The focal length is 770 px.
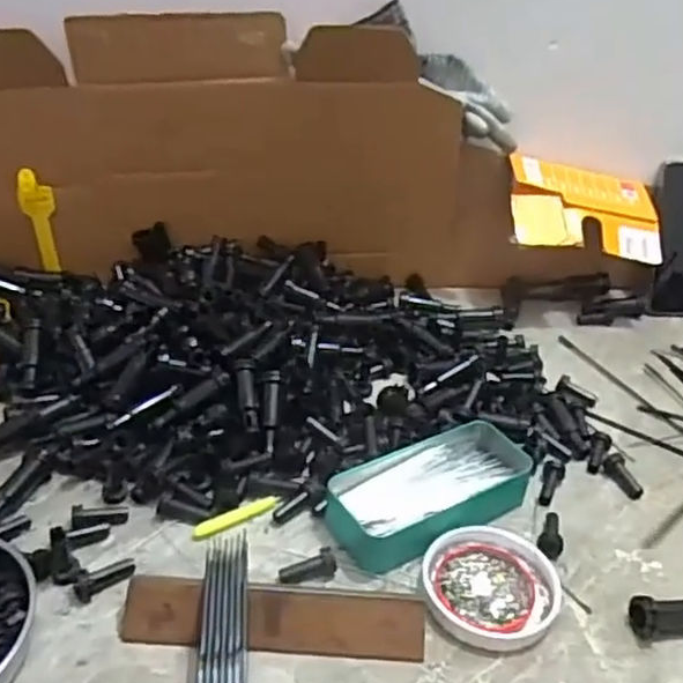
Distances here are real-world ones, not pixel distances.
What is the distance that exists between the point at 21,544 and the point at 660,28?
0.97 m

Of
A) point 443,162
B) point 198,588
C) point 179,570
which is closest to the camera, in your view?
point 198,588

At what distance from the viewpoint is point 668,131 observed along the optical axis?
103.3 centimetres

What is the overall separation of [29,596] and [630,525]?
0.42 metres

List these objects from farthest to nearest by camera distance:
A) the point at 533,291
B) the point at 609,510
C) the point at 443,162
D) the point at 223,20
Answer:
the point at 533,291
the point at 443,162
the point at 223,20
the point at 609,510

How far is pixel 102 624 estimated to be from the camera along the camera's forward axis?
481 mm

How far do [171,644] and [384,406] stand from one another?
0.897 feet

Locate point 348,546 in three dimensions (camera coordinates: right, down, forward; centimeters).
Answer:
(0.5, 14.0, 53.0)

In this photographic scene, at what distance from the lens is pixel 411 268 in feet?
2.85

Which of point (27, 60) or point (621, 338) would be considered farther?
point (621, 338)

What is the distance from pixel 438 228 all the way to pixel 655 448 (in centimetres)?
32.5

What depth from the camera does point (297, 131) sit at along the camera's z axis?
76.7cm

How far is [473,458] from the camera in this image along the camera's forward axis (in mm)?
610

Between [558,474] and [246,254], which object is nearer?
[558,474]

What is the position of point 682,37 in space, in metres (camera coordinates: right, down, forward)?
(0.444, -0.396, 0.993)

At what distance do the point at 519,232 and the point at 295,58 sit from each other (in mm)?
277

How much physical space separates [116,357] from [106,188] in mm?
238

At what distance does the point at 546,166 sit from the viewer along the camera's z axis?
0.82 meters

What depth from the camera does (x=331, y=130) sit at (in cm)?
76.7

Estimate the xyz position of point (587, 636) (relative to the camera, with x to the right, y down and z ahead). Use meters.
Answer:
(0.158, 0.189, 0.495)

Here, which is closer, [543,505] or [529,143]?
[543,505]

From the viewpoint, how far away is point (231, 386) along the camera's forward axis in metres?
0.61

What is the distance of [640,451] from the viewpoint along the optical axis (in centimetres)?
65.3
